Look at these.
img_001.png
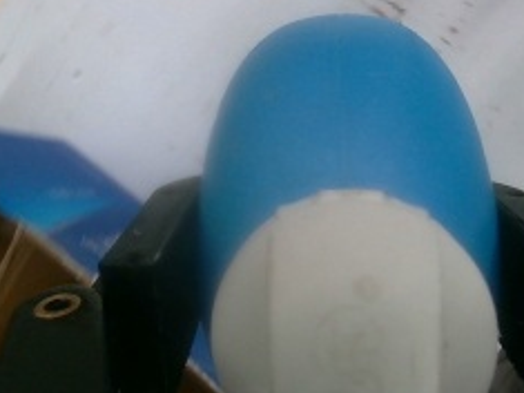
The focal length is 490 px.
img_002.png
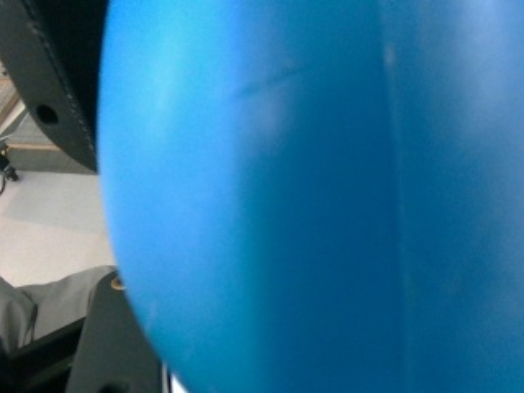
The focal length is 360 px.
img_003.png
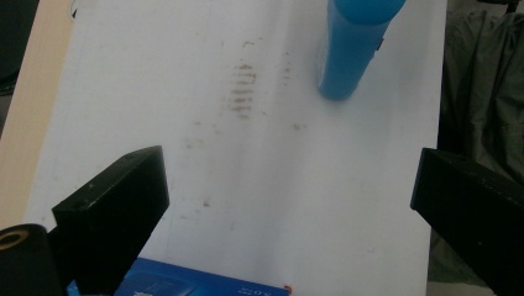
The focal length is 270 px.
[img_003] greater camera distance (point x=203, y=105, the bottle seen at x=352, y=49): Point x=203, y=105
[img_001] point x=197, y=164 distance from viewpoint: 40 centimeters
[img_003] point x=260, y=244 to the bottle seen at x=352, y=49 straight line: 23 centimeters
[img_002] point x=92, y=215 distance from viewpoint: 125 centimeters
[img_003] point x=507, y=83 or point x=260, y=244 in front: Point x=260, y=244
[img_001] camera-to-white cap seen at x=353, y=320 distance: 6 centimeters
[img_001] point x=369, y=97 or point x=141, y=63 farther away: Point x=141, y=63
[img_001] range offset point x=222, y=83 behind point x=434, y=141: 32 centimeters
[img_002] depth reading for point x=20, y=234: 123 centimeters
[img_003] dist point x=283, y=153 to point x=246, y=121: 6 centimeters
